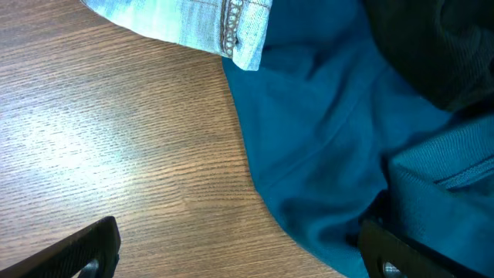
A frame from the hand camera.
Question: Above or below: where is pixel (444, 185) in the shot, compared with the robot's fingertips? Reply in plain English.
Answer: Pixel (444, 185) appears above the robot's fingertips in the shot.

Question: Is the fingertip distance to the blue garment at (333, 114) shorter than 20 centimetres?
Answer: yes

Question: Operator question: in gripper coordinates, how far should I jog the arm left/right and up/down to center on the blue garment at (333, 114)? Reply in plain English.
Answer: In gripper coordinates, pointing the fingers straight at the blue garment at (333, 114) calls for a shift of 5.5 centimetres right and 2.0 centimetres up.

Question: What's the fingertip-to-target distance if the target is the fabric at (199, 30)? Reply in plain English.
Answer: The gap between the jaw tips and the fabric at (199, 30) is about 12.2 centimetres.

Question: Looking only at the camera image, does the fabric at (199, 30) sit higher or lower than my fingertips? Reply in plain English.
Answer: The fabric at (199, 30) is higher in the camera image.

